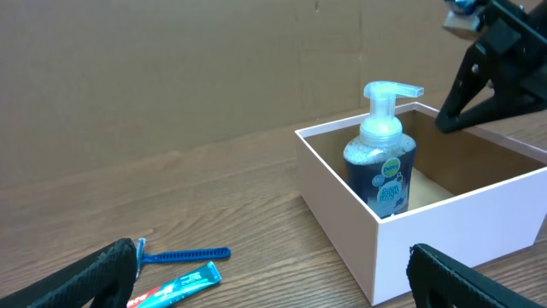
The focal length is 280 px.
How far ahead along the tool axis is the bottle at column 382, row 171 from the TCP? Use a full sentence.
The approach-axis offset between the TCP and the bottle at column 382, row 171 is 17.5 cm.
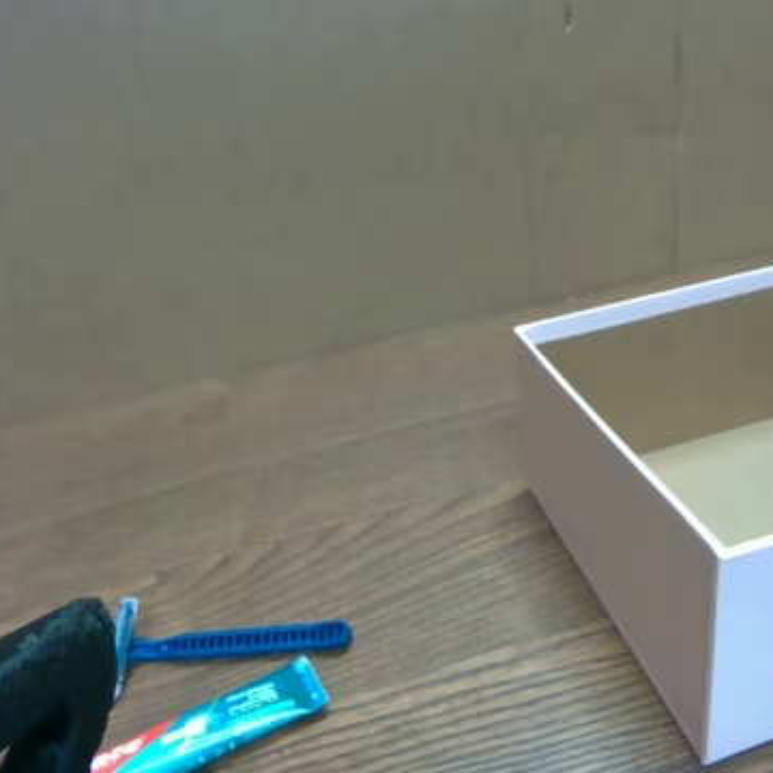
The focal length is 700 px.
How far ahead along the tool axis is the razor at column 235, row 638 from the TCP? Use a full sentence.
The approach-axis offset between the TCP and the razor at column 235, row 638 is 17.0 cm.
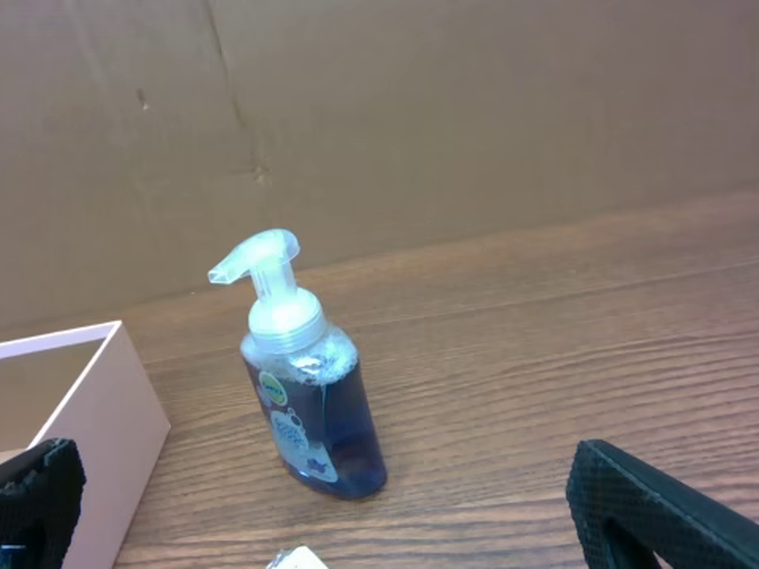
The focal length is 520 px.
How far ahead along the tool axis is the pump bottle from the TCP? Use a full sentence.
The approach-axis offset between the TCP and the pump bottle is 15.1 cm.
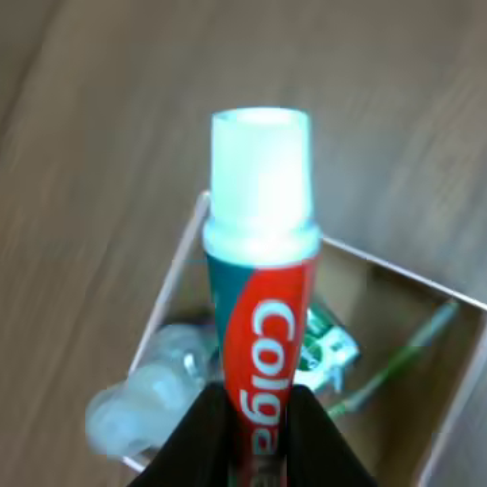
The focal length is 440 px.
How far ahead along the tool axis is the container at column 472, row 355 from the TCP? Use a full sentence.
The approach-axis offset between the TCP and the container at column 472, row 355 is 19.3 cm.
